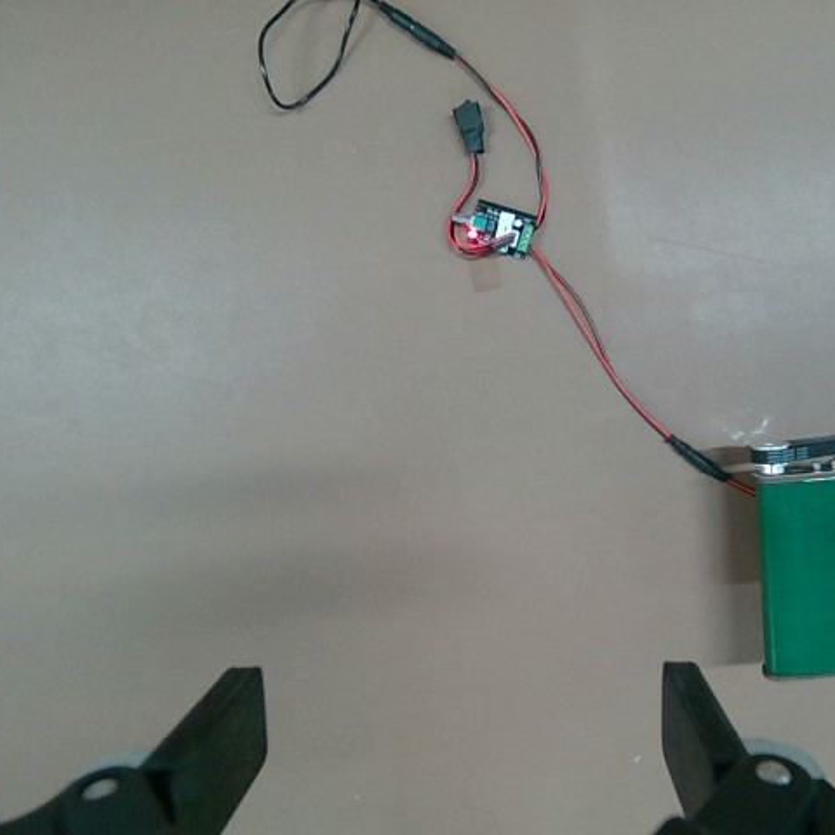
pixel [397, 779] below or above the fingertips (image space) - Below.
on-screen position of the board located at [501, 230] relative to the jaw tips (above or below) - Above.
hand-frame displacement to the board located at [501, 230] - 3 mm right, 182 mm up and 383 mm forward.
